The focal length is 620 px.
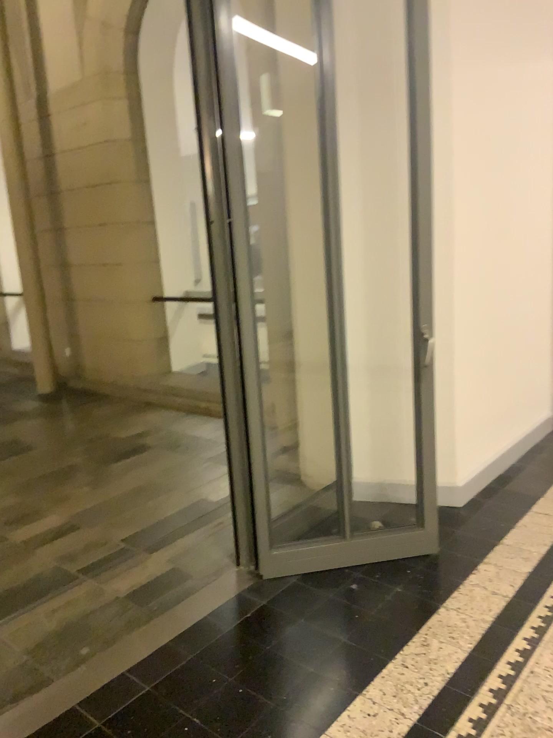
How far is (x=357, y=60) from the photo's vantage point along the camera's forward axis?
2.90 metres

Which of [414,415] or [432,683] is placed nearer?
[432,683]

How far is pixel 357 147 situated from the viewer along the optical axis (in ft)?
9.43

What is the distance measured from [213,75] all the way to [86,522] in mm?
2401

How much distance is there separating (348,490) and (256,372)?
721 millimetres

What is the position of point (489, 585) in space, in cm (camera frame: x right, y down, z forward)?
(89, 93, 256)

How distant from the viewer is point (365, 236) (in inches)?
120

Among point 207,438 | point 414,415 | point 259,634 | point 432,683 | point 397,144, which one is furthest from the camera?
point 207,438

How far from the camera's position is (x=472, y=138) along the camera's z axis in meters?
3.29

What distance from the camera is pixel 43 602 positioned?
8.79ft

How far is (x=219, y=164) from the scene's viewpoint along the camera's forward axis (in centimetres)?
247

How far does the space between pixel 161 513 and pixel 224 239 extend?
68.0 inches

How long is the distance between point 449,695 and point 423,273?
1.57 meters

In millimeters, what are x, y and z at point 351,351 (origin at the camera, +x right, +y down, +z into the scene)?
(381, -46, 3084)

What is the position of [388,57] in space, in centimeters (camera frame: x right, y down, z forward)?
(54, -144, 294)

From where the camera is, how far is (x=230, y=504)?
281cm

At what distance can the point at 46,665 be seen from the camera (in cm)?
226

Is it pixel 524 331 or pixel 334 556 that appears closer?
pixel 334 556

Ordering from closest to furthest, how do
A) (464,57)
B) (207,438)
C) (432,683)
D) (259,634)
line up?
(432,683) < (259,634) < (464,57) < (207,438)

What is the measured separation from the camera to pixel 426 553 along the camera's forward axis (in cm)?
282

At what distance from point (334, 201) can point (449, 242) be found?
2.55ft

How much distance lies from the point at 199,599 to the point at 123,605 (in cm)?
32
